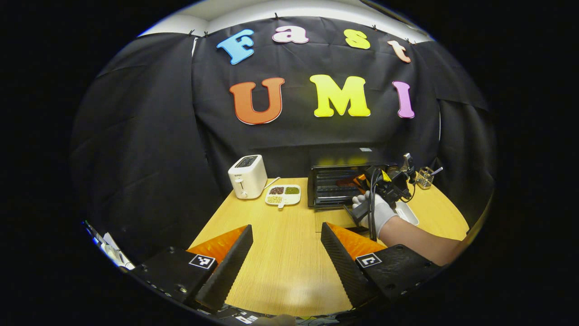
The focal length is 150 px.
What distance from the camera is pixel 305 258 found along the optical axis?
32.7cm

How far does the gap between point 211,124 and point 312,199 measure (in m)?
0.710

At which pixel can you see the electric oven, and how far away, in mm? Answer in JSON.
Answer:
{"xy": [337, 186], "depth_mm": 572}

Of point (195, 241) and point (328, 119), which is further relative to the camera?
point (328, 119)

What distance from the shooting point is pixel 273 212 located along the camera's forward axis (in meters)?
0.538

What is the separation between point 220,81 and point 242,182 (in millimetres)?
677

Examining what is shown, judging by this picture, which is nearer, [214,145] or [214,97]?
[214,97]

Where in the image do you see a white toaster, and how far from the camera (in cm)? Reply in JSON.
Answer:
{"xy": [247, 176], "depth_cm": 57.8}

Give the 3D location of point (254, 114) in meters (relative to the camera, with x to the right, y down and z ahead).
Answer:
(-0.182, -0.324, 0.735)

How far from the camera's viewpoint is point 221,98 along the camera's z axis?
680 mm

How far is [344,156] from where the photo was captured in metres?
0.520

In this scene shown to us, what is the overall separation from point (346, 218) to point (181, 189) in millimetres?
830

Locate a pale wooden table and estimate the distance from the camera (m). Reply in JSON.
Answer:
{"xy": [280, 253], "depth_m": 0.352}

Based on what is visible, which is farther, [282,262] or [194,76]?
[194,76]

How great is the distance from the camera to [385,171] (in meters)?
0.425

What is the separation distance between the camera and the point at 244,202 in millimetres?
615

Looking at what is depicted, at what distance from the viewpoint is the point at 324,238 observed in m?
0.134

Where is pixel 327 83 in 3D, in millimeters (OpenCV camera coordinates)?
(218, -522, 656)

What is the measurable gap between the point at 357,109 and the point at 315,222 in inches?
27.76

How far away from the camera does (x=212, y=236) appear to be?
411mm
